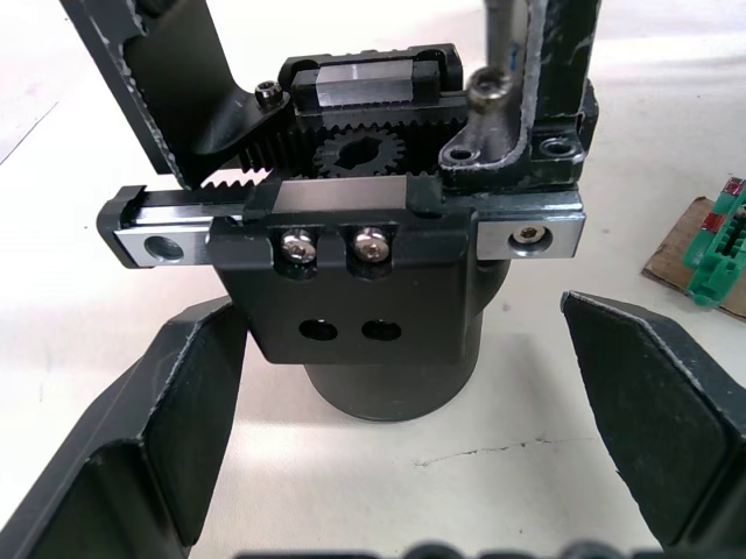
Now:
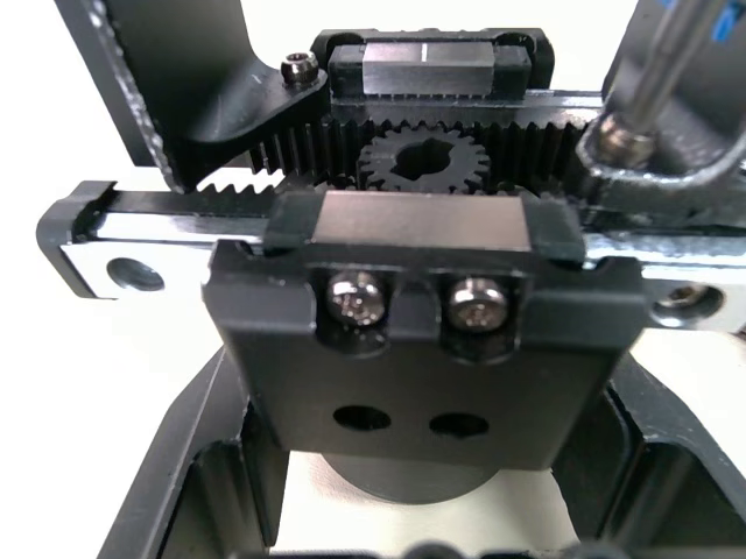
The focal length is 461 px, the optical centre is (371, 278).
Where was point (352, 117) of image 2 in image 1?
[311, 125]
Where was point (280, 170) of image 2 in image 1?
[263, 168]
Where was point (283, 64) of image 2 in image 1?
[256, 92]
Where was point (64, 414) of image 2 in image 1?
[110, 376]
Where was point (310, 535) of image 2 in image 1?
[309, 451]
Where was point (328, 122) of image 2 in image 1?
[292, 131]
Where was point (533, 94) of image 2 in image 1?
[447, 96]
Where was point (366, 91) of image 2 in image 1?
[322, 104]
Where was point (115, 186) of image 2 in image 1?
[146, 189]
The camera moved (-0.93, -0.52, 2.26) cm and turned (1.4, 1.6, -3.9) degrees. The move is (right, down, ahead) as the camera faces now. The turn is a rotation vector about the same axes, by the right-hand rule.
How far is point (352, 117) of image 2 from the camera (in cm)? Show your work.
In image 1: (311, 125)
Lens distortion: small
Corrected for the turn = (311, 125) rotated by (-1.4, -1.6, 3.9) degrees = (309, 133)
Parallax in x = 309 - 352 = -43 px
Pixels from centre = 309 - 371 = -62 px
Depth = (focal length · move right - pixels from centre · move ahead) / parallax = (461 · (-0.93) - (-62) · 2.26) / (-43) = (-428.73 - (-140.12)) / (-43) = -288.61 / (-43) = 6.7 cm
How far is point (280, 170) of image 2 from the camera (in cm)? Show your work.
In image 1: (263, 168)
Lens distortion: small
Corrected for the turn = (263, 168) rotated by (-1.4, -1.6, 3.9) degrees = (257, 172)
Parallax in x = 257 - 280 = -23 px
Pixels from centre = 257 - 371 = -114 px
Depth = (focal length · move right - pixels from centre · move ahead) / parallax = (461 · (-0.93) - (-114) · 2.26) / (-23) = (-428.73 - (-257.64)) / (-23) = -171.09 / (-23) = 7.4 cm
